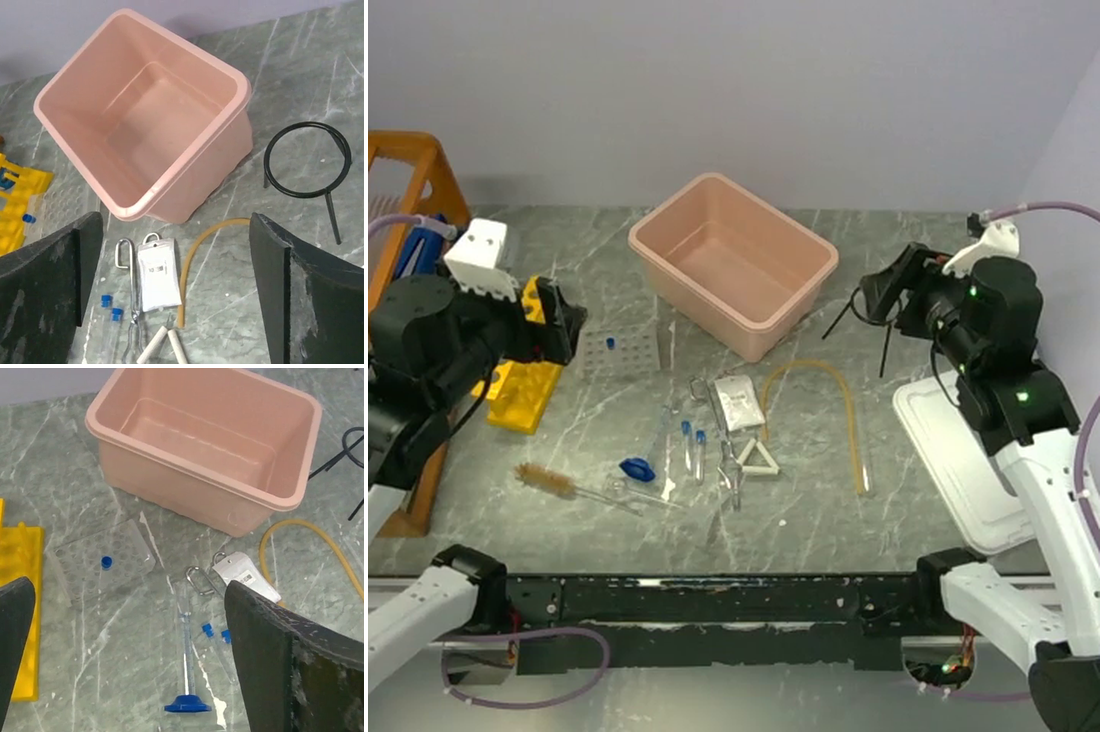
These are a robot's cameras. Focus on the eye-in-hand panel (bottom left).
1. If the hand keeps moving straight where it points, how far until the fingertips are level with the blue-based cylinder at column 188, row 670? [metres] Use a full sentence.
The approach depth from the fingertips to the blue-based cylinder at column 188, row 670 is about 0.076 metres.
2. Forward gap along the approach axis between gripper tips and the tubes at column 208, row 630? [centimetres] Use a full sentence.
The axial distance from the jaws to the tubes at column 208, row 630 is 12.5 centimetres.
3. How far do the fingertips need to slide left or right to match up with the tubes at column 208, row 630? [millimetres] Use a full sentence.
The lateral move that lines the hand up with the tubes at column 208, row 630 is 95 millimetres to the right.
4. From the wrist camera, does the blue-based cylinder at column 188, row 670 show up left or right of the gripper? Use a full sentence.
To reach the blue-based cylinder at column 188, row 670, the hand has to go right.
